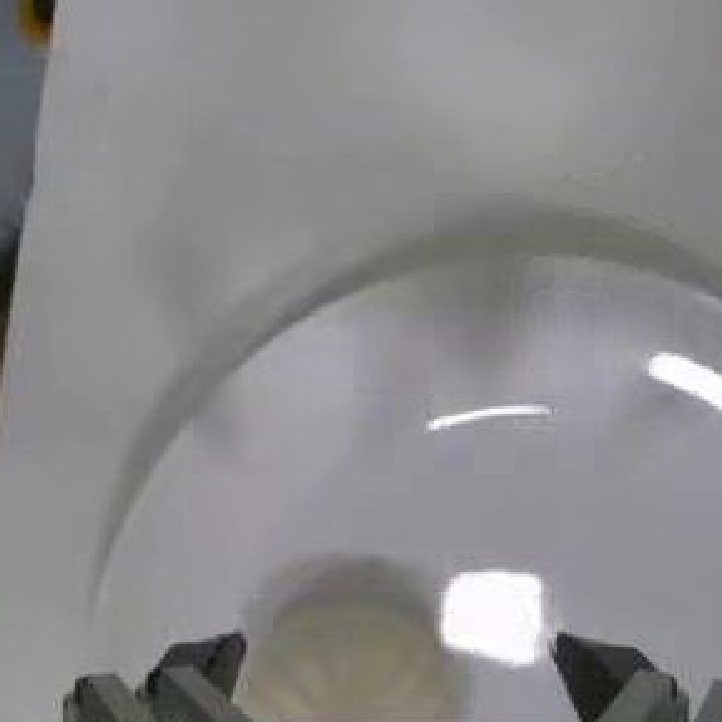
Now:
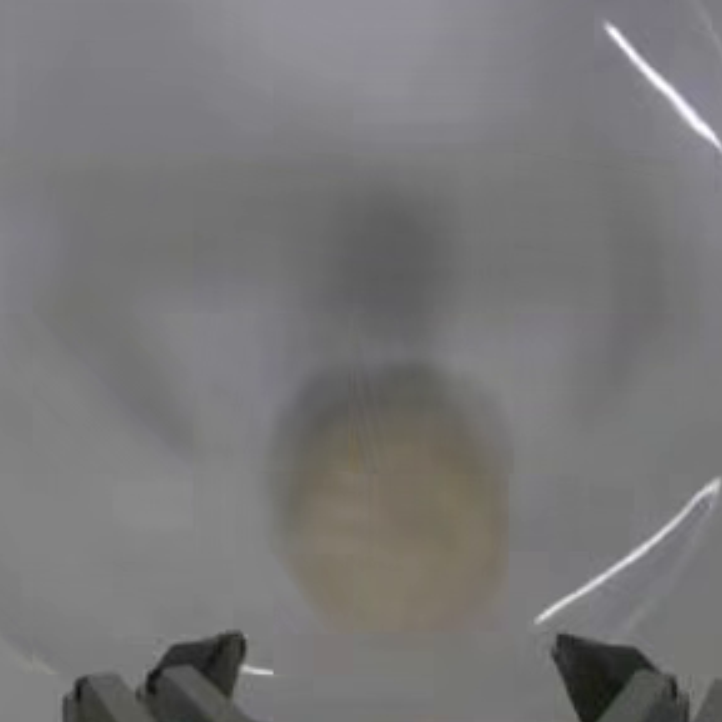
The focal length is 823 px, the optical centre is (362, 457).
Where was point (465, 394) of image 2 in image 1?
out of view
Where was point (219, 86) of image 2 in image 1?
[436, 498]
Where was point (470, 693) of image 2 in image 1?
out of view
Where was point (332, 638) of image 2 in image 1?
out of view
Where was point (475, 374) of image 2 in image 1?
out of view
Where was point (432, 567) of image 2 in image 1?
out of view
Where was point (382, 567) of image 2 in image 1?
out of view
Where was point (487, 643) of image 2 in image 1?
out of view
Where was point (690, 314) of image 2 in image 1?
out of view
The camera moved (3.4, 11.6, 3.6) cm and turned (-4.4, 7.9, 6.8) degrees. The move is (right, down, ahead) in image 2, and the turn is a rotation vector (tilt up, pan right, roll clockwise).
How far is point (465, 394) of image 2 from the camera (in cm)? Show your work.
In image 1: out of view, so can't triangulate
Depth: about 30.7 cm
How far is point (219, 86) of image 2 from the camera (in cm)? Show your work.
In image 1: (436, 498)
Lens distortion: small
Corrected for the turn = (436, 498) rotated by (4.4, -7.9, -6.8) degrees = (323, 432)
Disparity in y = 432 - 86 = 346 px
Pixels from centre = 432 - 457 = -25 px
Depth = (focal length * move down - pixels from centre * move ahead) / disparity = (823 * 11.6 - (-25) * 3.6) / 346 = (9546.8 - (-90)) / 346 = 9636.8 / 346 = 27.9 cm
